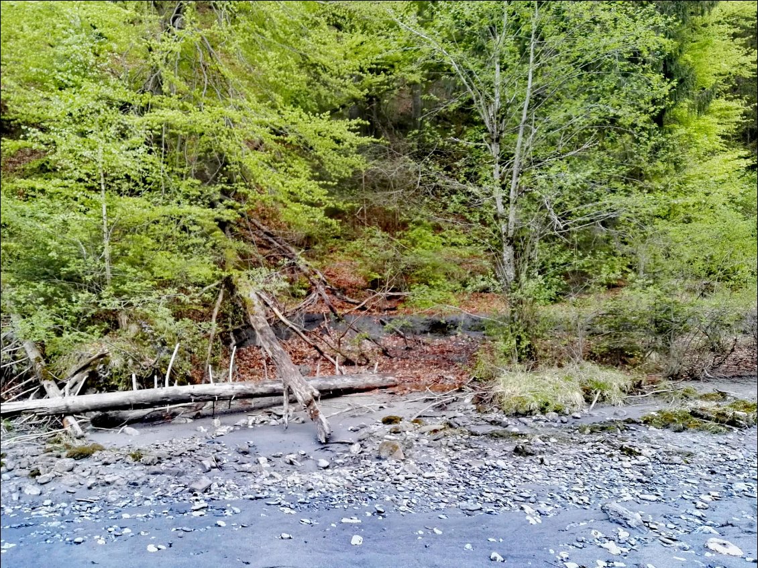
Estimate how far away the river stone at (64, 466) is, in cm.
518.8
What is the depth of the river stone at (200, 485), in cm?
480.9
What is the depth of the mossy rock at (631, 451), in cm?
537.9
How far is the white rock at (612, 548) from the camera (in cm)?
366.6
